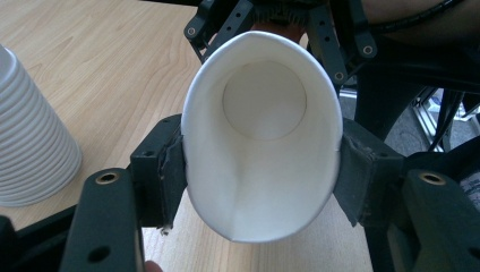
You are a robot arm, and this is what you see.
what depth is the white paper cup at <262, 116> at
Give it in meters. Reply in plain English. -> The white paper cup at <262, 116> appears at a camera distance of 0.152 meters.
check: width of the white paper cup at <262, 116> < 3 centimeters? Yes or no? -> no
